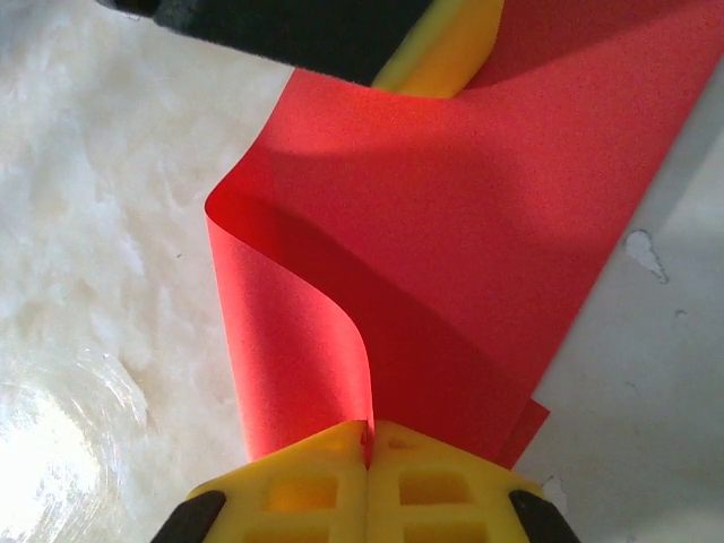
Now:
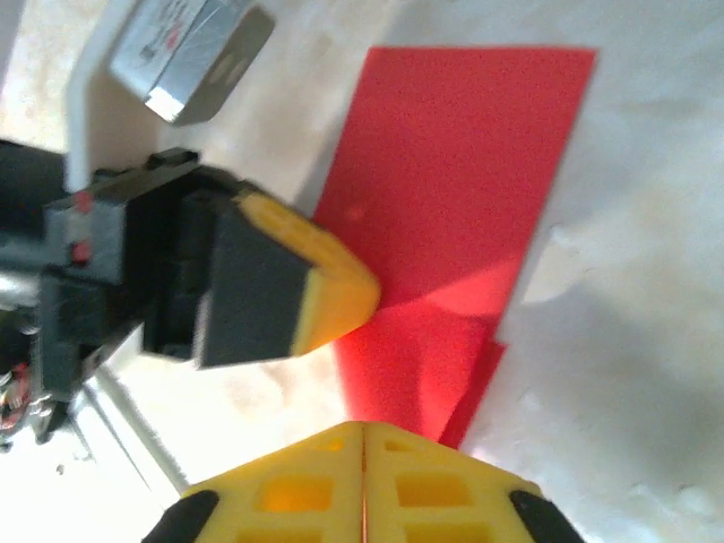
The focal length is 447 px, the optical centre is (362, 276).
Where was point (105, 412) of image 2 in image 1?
out of view
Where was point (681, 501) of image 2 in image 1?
out of view
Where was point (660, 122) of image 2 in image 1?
out of view
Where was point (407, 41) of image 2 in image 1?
out of view
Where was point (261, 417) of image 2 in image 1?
[117, 440]
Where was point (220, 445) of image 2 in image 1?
[43, 470]
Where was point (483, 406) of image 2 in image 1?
hidden
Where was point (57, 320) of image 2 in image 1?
out of view
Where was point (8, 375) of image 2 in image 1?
out of view
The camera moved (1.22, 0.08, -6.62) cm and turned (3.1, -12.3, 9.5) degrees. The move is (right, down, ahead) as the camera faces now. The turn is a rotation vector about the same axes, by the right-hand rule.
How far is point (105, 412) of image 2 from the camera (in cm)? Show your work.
In image 1: out of view, so can't triangulate
Estimated depth: about 29.8 cm
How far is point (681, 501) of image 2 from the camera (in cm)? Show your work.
In image 1: out of view, so can't triangulate
Estimated depth: about 12.1 cm
